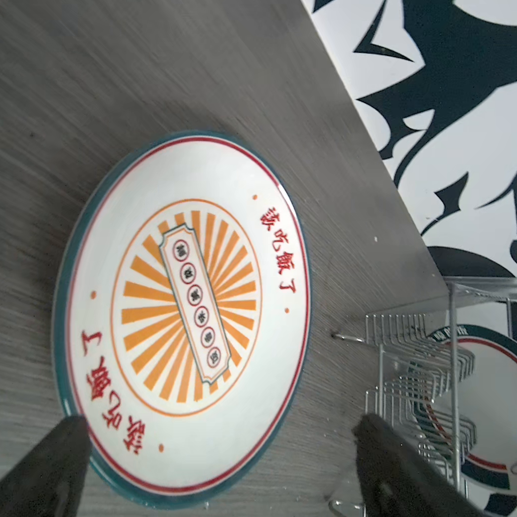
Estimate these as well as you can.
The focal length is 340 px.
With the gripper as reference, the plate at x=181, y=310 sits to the left.
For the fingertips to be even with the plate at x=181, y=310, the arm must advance 11 cm.
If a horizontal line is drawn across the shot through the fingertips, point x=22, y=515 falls below it.
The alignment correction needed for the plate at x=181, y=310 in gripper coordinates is 2 cm left and 4 cm down.
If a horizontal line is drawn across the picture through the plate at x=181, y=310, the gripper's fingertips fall below it.
